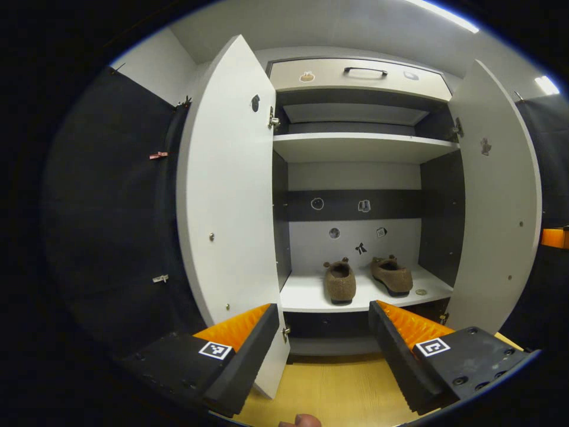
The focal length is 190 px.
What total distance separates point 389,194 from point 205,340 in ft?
2.244

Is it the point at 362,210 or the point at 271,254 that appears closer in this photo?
the point at 271,254

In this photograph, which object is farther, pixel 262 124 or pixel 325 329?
pixel 325 329

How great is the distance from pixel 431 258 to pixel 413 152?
0.399m

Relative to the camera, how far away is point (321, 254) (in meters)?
0.641

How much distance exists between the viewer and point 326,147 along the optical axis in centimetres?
48.9

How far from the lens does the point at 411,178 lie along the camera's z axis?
0.576 metres

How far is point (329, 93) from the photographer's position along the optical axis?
43.2cm

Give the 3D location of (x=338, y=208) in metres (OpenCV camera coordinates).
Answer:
(0.184, -0.020, 0.628)

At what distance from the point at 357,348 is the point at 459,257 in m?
0.410

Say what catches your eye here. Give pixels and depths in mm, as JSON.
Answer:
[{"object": "lowest shelf", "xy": [309, 296], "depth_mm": 448}, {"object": "open shoe cabinet", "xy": [357, 148], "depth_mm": 479}]

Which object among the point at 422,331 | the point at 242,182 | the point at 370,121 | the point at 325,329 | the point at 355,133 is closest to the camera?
the point at 422,331

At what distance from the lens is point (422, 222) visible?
54.8 centimetres

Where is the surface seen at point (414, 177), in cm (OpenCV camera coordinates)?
(47.5, -16.0, 57.4)

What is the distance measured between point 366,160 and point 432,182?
250 millimetres

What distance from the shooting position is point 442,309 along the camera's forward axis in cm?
33.0

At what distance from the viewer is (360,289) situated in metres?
0.451

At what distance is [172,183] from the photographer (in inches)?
35.85
